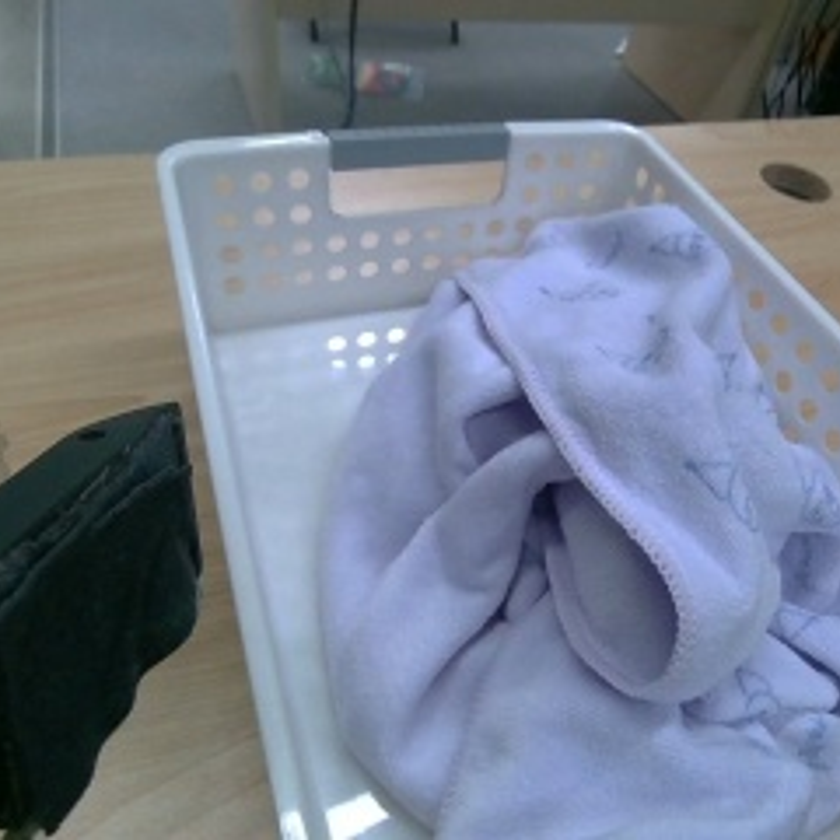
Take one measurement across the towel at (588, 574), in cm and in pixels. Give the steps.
True span ~ 16.0 cm
Opposite edges: (333, 709), (817, 455)
Span in pixels = sqrt((817 - 333)**2 + (709 - 455)**2) = 547 px
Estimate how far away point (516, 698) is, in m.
0.197
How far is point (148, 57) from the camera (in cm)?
165.3
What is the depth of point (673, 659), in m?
0.175
